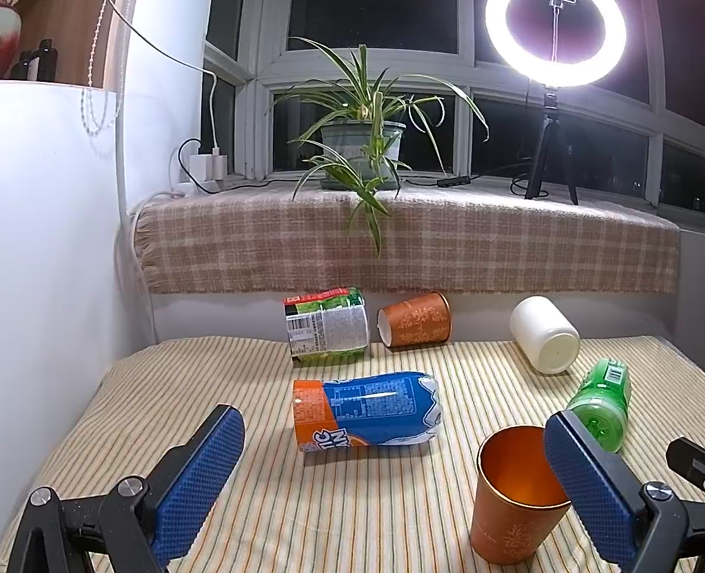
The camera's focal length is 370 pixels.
<question>Estimate how far from the lens the checked cloth seen at 407,241 is. (Unit: inches) Number only.</question>
<answer>19.2</answer>
<question>the depth at the green-labelled bottle seen at 327,325, in inches? Number only.</question>
<answer>16.4</answer>
<question>Out of the point at 332,469 and the striped table cloth seen at 360,556, which one is the farther away?</question>
<answer>point at 332,469</answer>
<question>Which one's further back, the green bottle seen at 603,402 or the white cup seen at 545,335?</question>
<answer>white cup</answer>
<question>Work out how far the point at 495,449 is from the camera's viewpoint. (Unit: inches) Number only.</question>
<answer>7.9</answer>
<question>Please verify whether the lens is less than 20 inches from the point at 222,548.</question>
<answer>Yes</answer>
<question>please estimate depth for the point at 453,13
(Unit: inches) Number only.</question>
<answer>38.4</answer>
<question>Tell me if the point at 464,149 is beyond 30 inches from the camera.</question>
<answer>Yes</answer>
